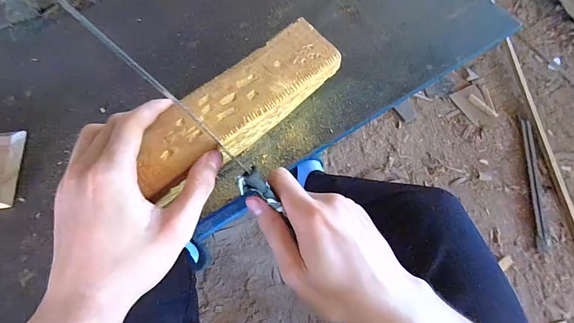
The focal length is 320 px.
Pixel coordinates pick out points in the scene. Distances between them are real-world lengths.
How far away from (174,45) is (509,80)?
1.263m

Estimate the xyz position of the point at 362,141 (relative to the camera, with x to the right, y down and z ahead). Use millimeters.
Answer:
(262, -70, 1105)

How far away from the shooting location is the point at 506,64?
118.2cm

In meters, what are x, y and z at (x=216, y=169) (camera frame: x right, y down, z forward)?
(-0.052, 0.006, 0.236)

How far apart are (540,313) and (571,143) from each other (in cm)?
56.8

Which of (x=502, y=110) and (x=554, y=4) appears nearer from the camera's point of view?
(x=502, y=110)

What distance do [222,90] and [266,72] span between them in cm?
3.9

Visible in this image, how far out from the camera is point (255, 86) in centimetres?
25.7

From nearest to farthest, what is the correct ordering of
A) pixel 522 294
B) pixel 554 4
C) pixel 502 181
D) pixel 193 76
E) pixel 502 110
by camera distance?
1. pixel 193 76
2. pixel 522 294
3. pixel 502 181
4. pixel 502 110
5. pixel 554 4

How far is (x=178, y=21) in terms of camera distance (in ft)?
1.138

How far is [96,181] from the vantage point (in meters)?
0.197

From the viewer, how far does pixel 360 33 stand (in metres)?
0.329

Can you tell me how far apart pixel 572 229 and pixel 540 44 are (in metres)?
0.722

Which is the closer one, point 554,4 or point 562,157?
point 562,157

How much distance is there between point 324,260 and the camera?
21.9 centimetres

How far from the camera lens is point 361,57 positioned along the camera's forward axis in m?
0.316

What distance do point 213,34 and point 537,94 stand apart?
4.151ft

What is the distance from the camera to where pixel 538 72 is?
3.861 feet

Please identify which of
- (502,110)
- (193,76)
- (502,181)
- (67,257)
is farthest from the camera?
(502,110)

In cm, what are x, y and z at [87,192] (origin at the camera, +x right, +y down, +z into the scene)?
(-12.1, 1.9, 19.5)

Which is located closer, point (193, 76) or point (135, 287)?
point (135, 287)

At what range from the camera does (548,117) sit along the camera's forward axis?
1.111 metres

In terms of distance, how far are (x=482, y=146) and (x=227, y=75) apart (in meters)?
1.077
